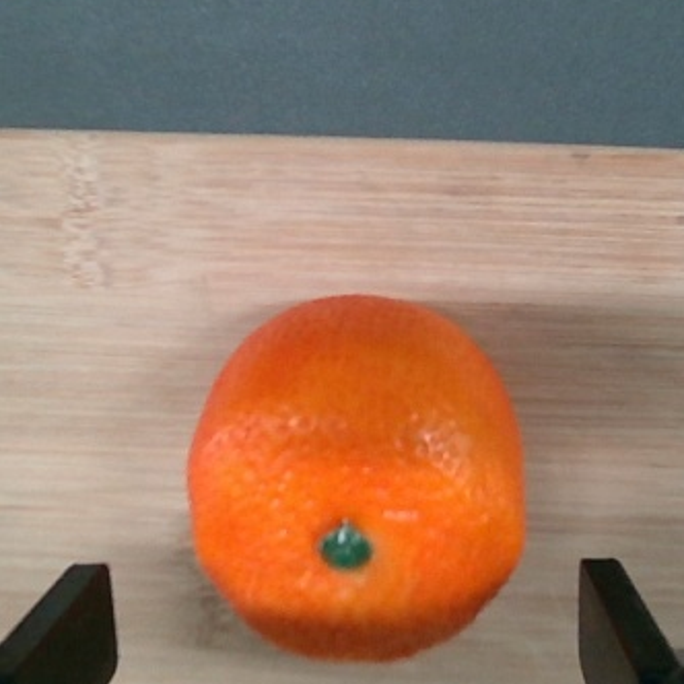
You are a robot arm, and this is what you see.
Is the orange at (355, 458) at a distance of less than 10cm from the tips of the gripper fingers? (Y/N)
Y
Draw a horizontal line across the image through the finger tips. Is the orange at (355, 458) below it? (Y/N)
N
